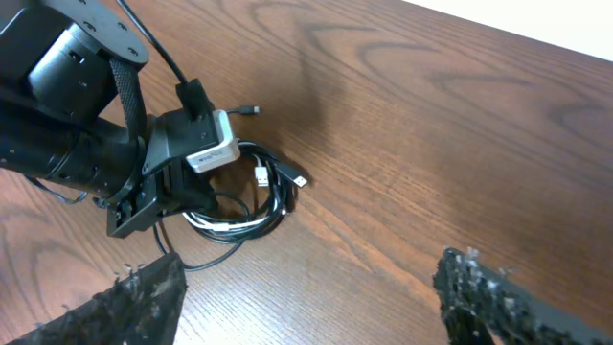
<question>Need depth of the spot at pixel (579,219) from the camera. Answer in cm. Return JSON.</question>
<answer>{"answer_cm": 29.9}</answer>
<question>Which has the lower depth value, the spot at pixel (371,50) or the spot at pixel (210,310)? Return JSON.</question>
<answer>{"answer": "spot at pixel (210,310)"}</answer>
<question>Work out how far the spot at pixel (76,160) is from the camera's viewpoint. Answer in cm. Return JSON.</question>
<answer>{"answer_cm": 22.1}</answer>
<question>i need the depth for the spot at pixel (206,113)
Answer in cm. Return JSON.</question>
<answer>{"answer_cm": 26.6}</answer>
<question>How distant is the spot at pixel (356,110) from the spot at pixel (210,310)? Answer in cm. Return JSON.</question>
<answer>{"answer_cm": 28.9}</answer>
